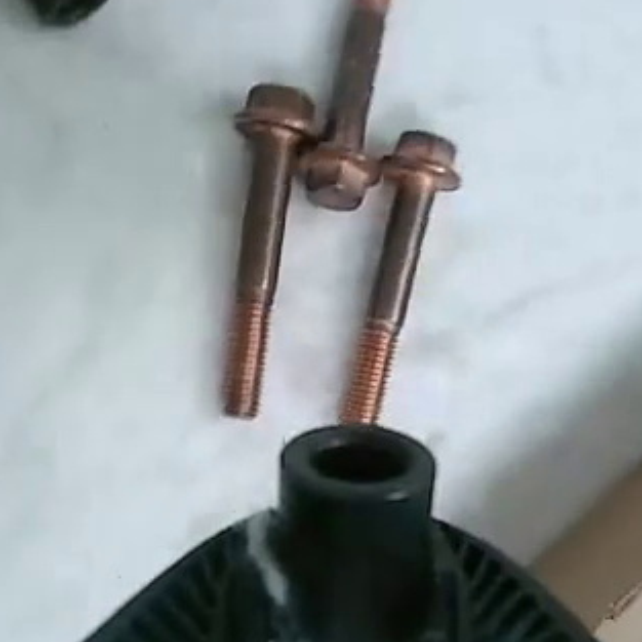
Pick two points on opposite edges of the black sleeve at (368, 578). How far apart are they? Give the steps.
True size ≈ 2.3 cm
Edge pixels: (261, 581), (438, 577)
Apparent size = √((438 - 261)² + (581 - 577)²) = 177 px
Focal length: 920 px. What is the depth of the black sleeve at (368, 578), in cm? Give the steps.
Distance = focal length × true size / apparent size = 920 × 2.3 / 177 = 12.0 cm
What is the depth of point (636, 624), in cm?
24.9
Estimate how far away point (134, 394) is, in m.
0.21
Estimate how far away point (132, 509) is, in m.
0.21
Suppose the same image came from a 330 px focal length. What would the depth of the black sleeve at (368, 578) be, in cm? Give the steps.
Distance = focal length × true size / apparent size = 330 × 2.3 / 177 = 4.3 cm
